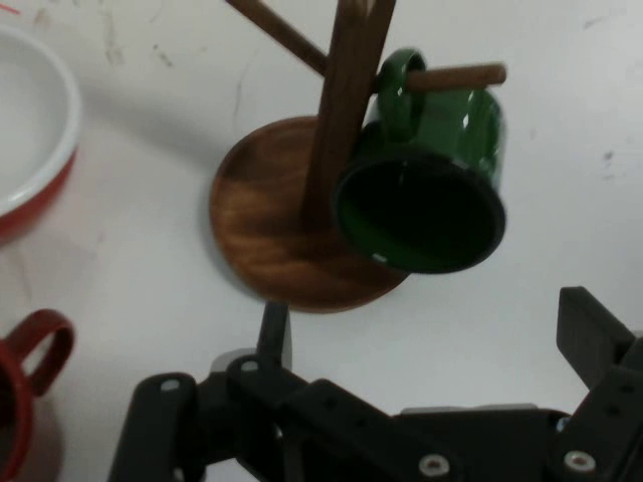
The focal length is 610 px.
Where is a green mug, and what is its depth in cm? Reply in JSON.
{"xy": [418, 205], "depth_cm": 35.9}
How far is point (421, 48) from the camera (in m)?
0.49
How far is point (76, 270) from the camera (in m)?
0.36
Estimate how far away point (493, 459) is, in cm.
10.2
